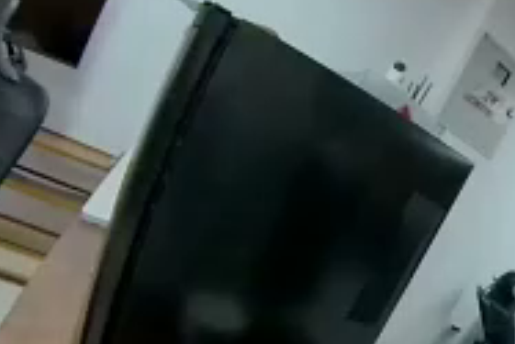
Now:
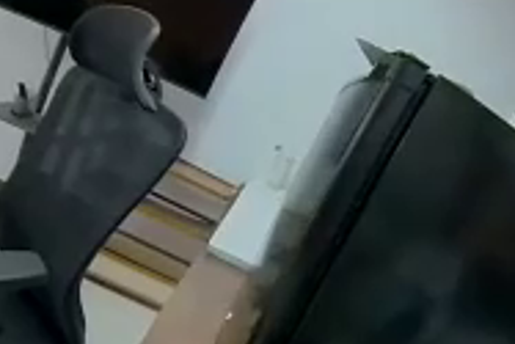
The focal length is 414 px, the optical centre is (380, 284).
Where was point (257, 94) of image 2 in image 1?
[132, 60]
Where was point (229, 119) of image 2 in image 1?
[105, 87]
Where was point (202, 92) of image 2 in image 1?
[73, 61]
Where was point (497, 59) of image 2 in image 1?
[376, 14]
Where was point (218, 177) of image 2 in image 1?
[95, 147]
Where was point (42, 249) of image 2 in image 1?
out of view
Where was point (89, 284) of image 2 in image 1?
out of view
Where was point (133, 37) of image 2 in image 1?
out of view
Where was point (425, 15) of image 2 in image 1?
out of view
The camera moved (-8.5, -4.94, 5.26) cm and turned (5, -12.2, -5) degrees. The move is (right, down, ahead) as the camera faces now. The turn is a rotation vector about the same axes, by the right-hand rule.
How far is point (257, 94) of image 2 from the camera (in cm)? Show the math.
In image 1: (132, 60)
Lens distortion: too large to triangulate
Depth ≈ 180.8 cm
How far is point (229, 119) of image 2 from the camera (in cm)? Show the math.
In image 1: (105, 87)
Lens distortion: too large to triangulate
Depth ≈ 182.5 cm
